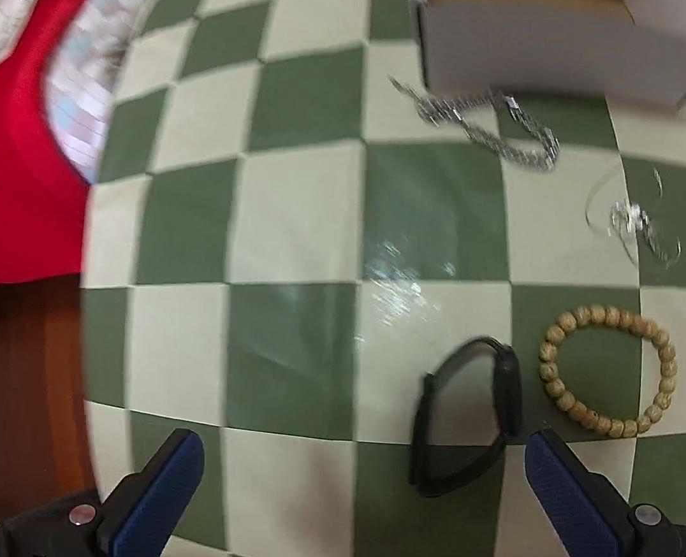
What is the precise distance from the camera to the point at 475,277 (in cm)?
18.3

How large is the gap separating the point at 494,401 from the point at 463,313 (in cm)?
4.5

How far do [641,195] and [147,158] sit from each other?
12.44 inches

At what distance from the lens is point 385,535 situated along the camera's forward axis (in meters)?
0.167

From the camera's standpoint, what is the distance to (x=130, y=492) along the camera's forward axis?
0.071 meters

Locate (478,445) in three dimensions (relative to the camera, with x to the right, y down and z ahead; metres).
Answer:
(0.065, 0.079, 0.167)

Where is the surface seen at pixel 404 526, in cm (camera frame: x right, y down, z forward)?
(3.0, 12.4, 16.6)

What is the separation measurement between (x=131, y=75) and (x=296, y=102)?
0.180 meters

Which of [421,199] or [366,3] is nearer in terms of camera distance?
[421,199]

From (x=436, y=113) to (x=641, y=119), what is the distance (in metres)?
0.134

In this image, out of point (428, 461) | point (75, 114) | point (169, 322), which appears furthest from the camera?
point (75, 114)

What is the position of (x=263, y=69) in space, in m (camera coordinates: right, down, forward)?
(-0.055, -0.144, 0.237)

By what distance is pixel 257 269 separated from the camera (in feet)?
0.684

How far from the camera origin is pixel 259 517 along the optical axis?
18.3cm

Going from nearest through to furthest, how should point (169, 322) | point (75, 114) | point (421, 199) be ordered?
point (421, 199), point (169, 322), point (75, 114)

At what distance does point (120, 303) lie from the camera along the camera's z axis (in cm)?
22.8

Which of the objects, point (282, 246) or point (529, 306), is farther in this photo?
point (282, 246)

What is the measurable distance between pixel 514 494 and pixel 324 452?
9.9 centimetres

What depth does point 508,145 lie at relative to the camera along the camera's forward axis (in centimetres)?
19.1

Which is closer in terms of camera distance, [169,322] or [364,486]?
[364,486]

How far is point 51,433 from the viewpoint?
74.6cm

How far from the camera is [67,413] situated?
0.744m

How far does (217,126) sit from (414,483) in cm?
24.1
